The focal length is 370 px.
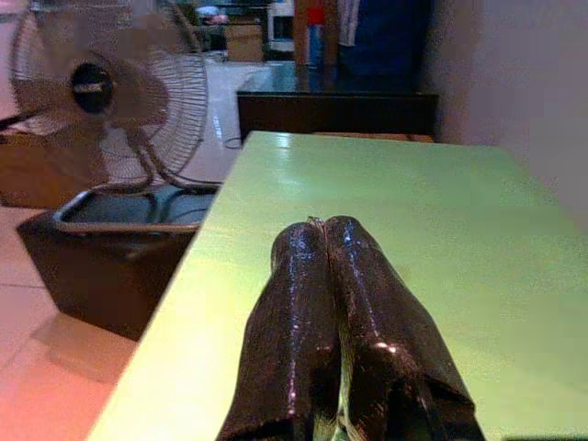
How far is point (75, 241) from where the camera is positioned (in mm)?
820

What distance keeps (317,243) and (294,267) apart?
0.48 inches

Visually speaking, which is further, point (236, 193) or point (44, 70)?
point (44, 70)

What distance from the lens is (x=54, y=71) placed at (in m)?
0.726

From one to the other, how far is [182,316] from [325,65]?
101.3 centimetres

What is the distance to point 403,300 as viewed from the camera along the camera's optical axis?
0.066 metres

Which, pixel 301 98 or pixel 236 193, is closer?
pixel 236 193

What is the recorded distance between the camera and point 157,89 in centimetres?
73.8

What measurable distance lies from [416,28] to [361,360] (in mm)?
1134

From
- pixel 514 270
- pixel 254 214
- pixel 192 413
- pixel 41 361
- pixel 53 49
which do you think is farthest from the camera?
pixel 41 361

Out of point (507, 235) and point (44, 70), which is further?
point (44, 70)

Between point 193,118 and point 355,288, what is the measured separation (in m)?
0.753

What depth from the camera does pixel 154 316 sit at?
1.025 ft

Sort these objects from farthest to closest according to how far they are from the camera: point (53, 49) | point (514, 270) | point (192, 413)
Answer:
point (53, 49) > point (514, 270) > point (192, 413)

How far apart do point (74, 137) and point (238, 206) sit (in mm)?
530

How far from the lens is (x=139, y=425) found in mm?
238

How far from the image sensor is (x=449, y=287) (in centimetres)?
34.9

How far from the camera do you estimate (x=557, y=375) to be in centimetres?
27.4

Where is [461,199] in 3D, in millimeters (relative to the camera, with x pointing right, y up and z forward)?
(214, 23, 481)

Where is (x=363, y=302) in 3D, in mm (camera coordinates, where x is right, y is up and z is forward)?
(12, -15, 64)

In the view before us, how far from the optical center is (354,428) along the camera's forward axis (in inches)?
2.58

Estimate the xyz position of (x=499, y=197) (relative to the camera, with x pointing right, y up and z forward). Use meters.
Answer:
(0.268, 0.027, 0.490)

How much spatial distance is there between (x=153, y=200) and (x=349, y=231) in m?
0.903
